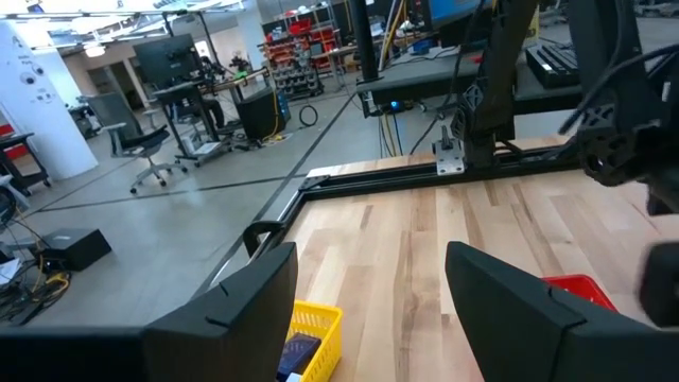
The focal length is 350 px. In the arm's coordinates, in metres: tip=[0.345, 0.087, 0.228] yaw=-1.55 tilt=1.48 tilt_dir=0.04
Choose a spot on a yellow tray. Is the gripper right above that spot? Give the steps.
Yellow tray: pixel (316, 318)
Spot straight below the gripper: below the picture
Error right in the picture: about -0.091 m
Error up in the picture: about 0.189 m
Picture right, in the arm's axes = (cos(yaw), sin(yaw)) = (cos(-1.55), sin(-1.55)) = (0.021, -1.000)
Picture up, in the arm's axes = (-sin(yaw), cos(yaw)) = (1.000, 0.021)
Move = error right * picture right + error up * picture up = -0.091 * (0.021, -1.000) + 0.189 * (1.000, 0.021) = (0.187, 0.095) m
Goal = tip + move = (0.345, 0.087) + (0.187, 0.095) = (0.532, 0.182) m
Length of the move = sqrt(0.187^2 + 0.095^2) = 0.210 m
Lined up (within 0.02 m)? 0.210 >= 0.02, so no
